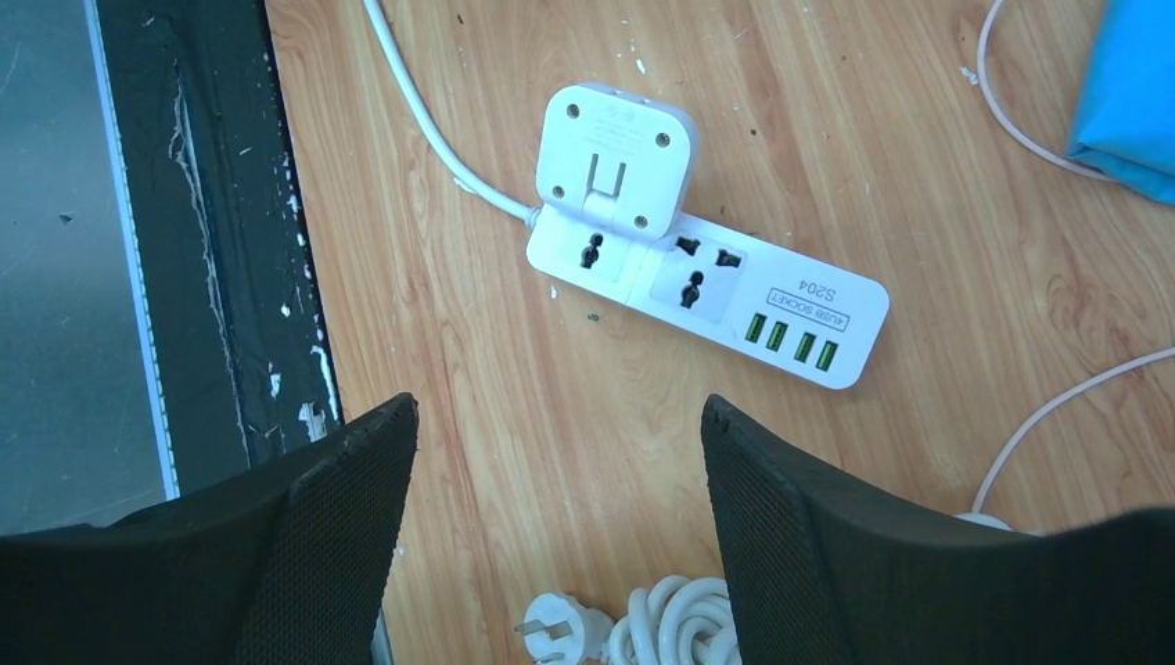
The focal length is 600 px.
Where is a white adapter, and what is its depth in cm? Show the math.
Pixel: (772, 304)
Endpoints: (540, 162), (889, 304)
Span in pixels = sqrt((889 - 540)**2 + (304 - 162)**2) = 377 px
Real span ~ 15.9 cm
Depth = focal length * real span / span in pixels = 600 * 15.9 / 377 = 25.3 cm
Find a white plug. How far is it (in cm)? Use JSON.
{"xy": [564, 631], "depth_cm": 27.6}
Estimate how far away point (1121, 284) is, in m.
0.250
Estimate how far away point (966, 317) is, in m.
0.264
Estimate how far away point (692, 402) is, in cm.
29.2
